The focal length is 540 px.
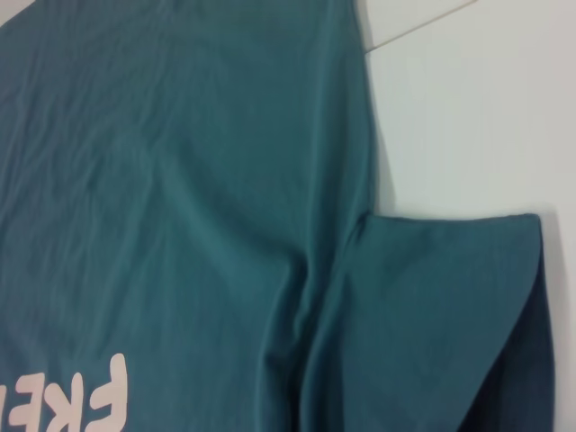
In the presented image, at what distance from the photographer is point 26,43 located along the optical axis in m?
0.61

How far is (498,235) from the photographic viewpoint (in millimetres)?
234

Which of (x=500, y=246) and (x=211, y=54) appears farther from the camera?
(x=211, y=54)

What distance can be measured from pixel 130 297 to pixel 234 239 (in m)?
0.08

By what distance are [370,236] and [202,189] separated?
5.11 inches

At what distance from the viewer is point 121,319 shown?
1.109ft

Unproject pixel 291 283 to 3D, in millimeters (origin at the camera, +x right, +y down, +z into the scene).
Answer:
(-1, 32, 272)

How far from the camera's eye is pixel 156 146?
0.40 m

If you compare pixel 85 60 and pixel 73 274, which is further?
pixel 85 60

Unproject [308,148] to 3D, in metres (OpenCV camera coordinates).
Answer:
(0.009, -0.040, 0.312)

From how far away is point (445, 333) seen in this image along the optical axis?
0.749 feet

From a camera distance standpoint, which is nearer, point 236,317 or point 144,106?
point 236,317

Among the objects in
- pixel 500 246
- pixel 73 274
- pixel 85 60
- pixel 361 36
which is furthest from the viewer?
pixel 85 60

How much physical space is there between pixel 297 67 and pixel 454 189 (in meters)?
0.14

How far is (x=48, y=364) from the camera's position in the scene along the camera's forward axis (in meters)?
0.36

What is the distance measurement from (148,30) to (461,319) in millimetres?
374

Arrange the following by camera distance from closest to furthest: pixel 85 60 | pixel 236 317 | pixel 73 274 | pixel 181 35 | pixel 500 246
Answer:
pixel 500 246, pixel 236 317, pixel 73 274, pixel 181 35, pixel 85 60

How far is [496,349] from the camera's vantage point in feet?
0.71

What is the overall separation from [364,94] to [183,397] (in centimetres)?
19.1

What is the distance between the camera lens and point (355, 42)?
33.0 cm

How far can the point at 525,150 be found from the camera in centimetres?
24.6

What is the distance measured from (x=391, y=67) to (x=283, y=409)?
19.2 cm

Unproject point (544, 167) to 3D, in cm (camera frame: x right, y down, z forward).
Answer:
(10.9, -2.2, 23.8)
